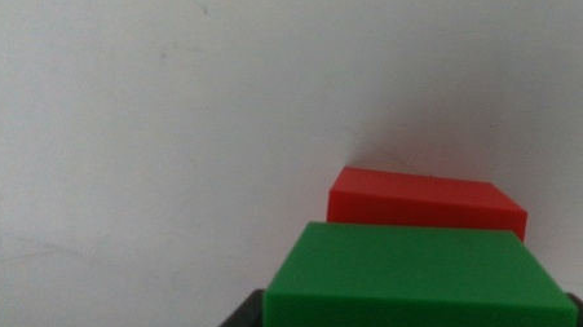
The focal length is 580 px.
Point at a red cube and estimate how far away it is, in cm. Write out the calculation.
Pixel: (429, 199)
Edges: (330, 193), (527, 213)
Size in the image = √((527 - 330)² + (213 - 193)²) = 198 px
Actual size ≈ 5.7 cm
Distance = focal length · actual size / size in the image = 580 · 5.7 / 198 = 16.7 cm
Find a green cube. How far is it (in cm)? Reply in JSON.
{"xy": [418, 322], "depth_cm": 9.6}
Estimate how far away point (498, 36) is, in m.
0.187
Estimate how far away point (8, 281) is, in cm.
19.9
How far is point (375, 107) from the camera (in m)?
0.191
